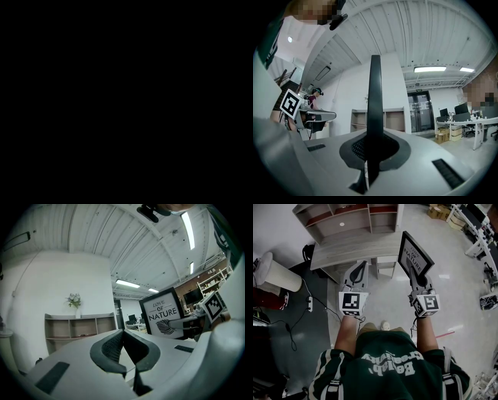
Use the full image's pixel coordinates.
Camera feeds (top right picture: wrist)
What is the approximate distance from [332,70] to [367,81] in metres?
2.78

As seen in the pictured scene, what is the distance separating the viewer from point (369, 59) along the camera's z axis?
2.50m

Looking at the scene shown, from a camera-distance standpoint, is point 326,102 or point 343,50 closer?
point 343,50

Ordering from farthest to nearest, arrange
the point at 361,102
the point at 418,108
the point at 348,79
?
1. the point at 418,108
2. the point at 348,79
3. the point at 361,102

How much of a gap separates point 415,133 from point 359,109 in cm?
472.6

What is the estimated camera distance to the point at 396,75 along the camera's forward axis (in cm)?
168.7

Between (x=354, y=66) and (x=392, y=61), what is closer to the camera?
(x=392, y=61)

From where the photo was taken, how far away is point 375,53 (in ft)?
7.30

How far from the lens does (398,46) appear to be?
1.85 metres

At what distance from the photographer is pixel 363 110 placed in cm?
160.8

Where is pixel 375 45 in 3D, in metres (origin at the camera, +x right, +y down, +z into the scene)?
(-0.041, -2.172, 1.901)

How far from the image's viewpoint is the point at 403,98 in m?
1.41

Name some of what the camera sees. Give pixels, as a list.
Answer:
- dark bar (374, 107)

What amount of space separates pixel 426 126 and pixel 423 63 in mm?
4682

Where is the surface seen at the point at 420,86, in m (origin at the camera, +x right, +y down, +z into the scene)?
(3.796, -0.978, 4.236)

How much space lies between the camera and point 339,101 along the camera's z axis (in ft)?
7.62

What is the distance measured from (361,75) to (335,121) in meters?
2.24

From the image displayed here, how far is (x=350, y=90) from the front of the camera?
2268 mm
